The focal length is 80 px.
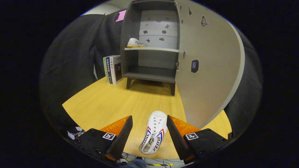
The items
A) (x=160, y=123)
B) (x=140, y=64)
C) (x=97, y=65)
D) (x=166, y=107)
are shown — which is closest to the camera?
(x=160, y=123)

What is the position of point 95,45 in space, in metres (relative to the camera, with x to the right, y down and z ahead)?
(-0.735, -0.630, 0.649)

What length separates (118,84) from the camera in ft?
1.79

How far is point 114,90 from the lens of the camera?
476 millimetres

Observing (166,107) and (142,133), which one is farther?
(166,107)

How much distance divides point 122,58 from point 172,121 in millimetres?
429

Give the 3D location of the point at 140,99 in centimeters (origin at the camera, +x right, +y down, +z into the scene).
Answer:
(-6.0, 8.0, 40.3)

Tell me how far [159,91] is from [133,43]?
14.76 inches

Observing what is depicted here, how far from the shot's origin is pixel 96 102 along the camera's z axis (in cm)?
36.5

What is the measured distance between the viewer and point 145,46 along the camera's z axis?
1.627ft

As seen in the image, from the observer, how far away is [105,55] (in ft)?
2.44

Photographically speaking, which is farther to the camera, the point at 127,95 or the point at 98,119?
the point at 127,95

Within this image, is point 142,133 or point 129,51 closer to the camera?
point 142,133

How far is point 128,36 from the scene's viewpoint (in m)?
0.39

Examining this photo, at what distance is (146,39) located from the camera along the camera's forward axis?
0.56 meters

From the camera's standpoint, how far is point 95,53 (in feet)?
2.33

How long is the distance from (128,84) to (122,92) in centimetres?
7.4

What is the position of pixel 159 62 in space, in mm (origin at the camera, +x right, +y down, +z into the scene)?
(65, -245, 618)

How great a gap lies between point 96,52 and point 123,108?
93.3cm

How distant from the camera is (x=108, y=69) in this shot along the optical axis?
19.88 inches

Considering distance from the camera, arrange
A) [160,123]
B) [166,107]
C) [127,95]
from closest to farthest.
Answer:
[160,123], [166,107], [127,95]

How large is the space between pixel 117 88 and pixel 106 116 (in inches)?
10.51

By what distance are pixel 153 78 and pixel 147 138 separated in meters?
0.32
